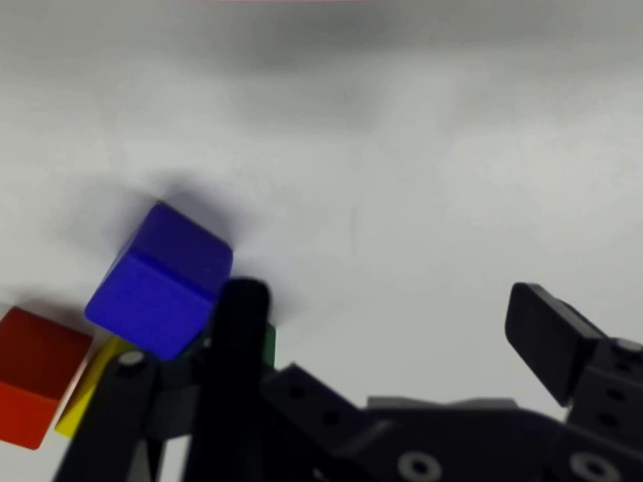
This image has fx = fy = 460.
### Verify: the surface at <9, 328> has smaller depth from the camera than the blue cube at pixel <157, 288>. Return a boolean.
false

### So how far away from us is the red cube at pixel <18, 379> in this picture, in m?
0.234 metres

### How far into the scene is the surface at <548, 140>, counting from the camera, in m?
0.235 metres

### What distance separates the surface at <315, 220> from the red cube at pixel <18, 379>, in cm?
18.0 centimetres

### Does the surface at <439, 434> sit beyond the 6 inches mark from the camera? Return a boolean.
false

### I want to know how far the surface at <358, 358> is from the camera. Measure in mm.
304 millimetres

